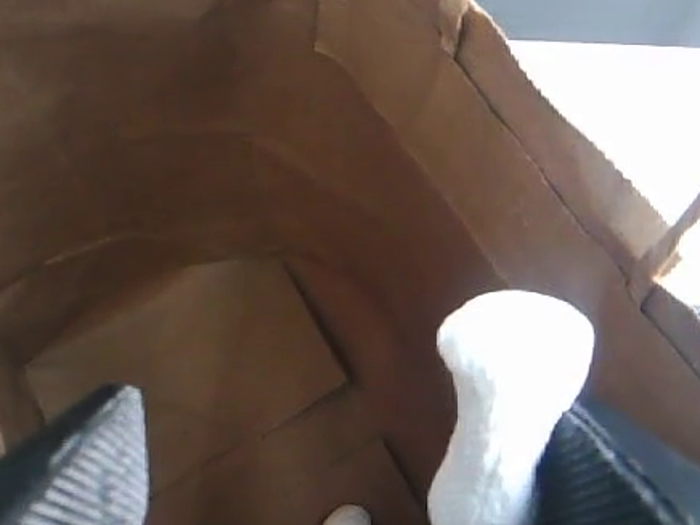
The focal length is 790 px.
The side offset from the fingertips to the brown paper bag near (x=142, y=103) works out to 0.064 meters to the left.
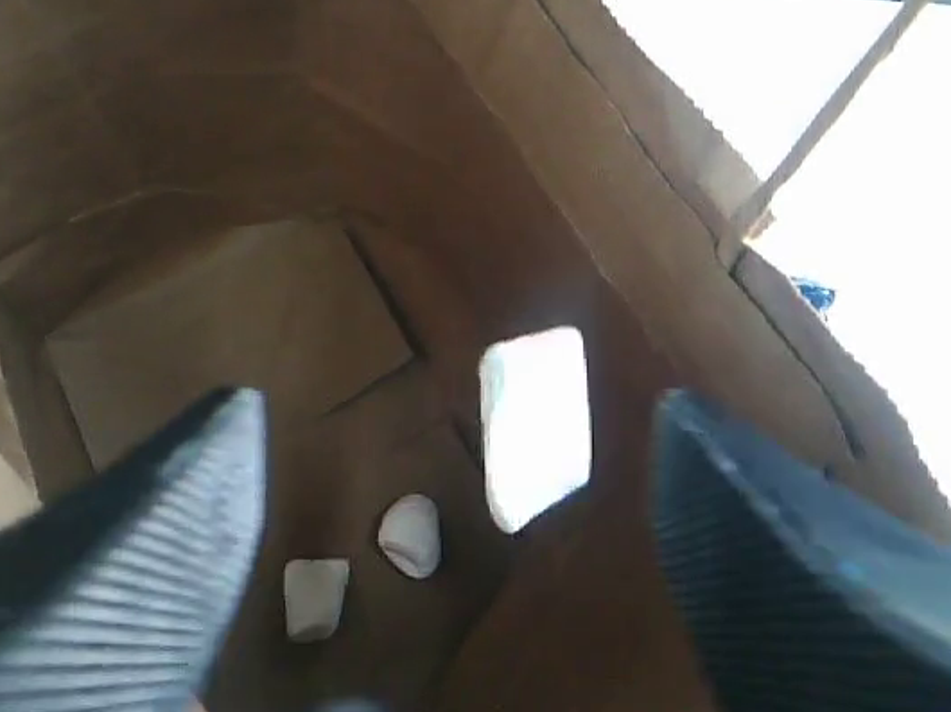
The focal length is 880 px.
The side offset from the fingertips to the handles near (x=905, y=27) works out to 0.059 meters to the right.
